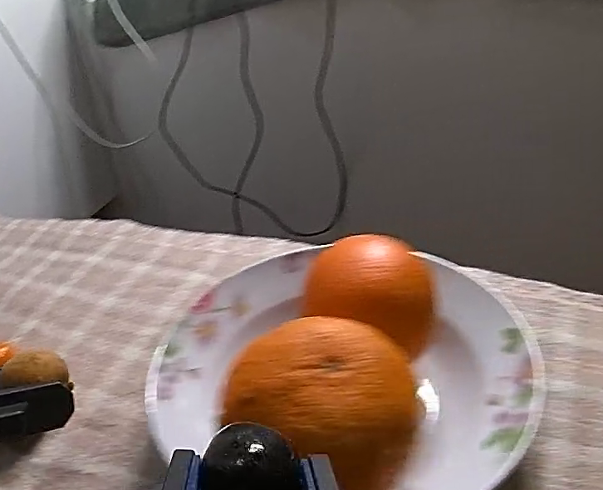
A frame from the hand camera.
From the camera's viewpoint, is the spot at 55,227 closer in than the spot at 185,477? Reply YES or NO.
NO
What's the z-distance of the spot at 355,453 from the camera? In centimetres, please. No need to be exact.
~15 centimeters
Could you check which is nearer to the camera, the spot at 294,80 or the small dark glossy fruit near 250,477?
the small dark glossy fruit near 250,477
